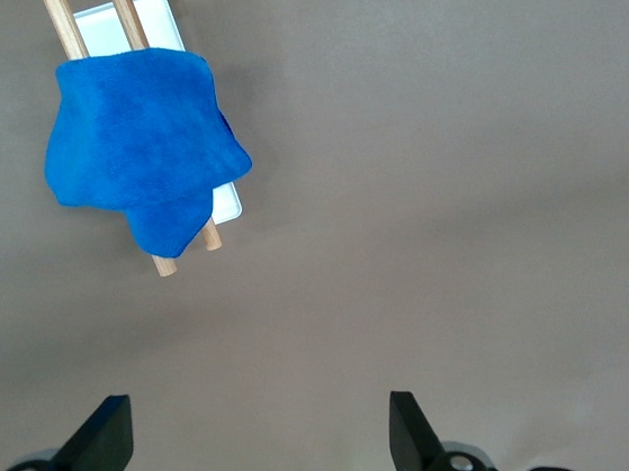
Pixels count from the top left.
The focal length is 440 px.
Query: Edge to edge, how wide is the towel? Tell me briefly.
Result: The true width of the towel is 7.2 inches.
